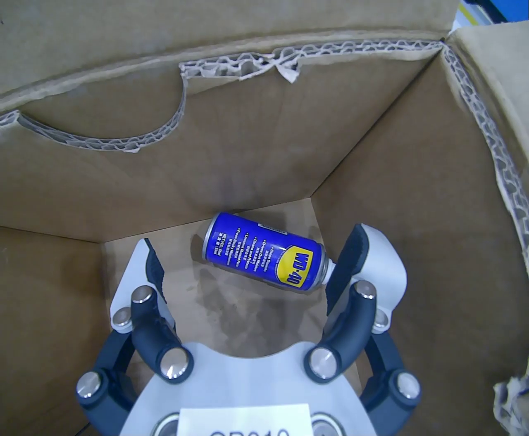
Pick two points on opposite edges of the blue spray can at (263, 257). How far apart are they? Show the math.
Physical size ≈ 4.1 cm
Endpoints: (257, 279), (272, 229)
Apparent size = √((272 − 257)² + (279 − 229)²) = 52 px
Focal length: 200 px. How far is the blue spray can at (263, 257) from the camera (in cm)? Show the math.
Depth = focal length × physical size ÷ apparent size = 200 × 4.1 ÷ 52 = 15.8 cm
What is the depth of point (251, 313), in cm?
18.7
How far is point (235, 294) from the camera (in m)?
0.190
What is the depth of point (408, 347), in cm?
12.0
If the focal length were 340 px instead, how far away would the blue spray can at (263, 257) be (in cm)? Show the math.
Depth = focal length × physical size ÷ apparent size = 340 × 4.1 ÷ 52 = 26.8 cm
